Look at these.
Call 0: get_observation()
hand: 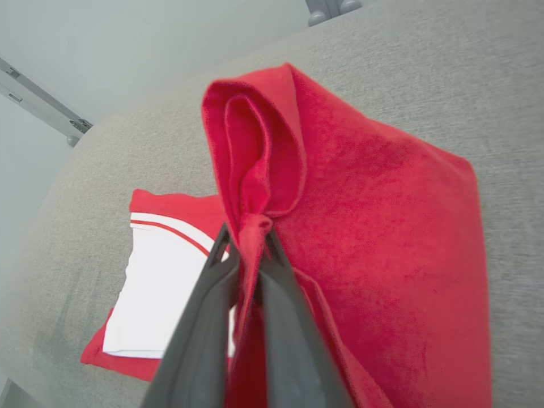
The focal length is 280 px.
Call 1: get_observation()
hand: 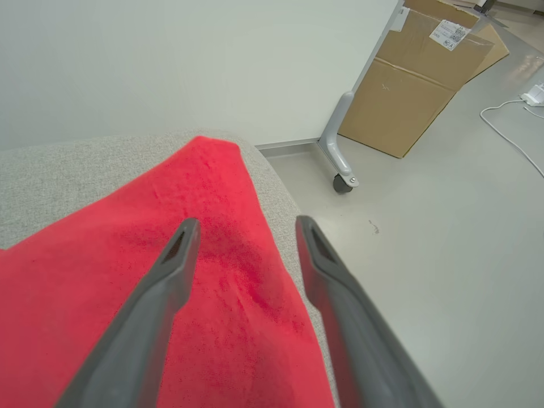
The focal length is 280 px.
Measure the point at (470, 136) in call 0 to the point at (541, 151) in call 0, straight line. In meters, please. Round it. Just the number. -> 0.04
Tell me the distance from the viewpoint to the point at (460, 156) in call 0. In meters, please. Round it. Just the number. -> 0.19
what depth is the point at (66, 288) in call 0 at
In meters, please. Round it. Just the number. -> 0.31
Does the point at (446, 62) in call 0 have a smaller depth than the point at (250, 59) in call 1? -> Yep.
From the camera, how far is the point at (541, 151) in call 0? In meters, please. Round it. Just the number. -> 0.17
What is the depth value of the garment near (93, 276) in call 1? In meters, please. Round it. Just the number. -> 0.16
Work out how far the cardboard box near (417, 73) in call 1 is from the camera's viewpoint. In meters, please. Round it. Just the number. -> 0.87
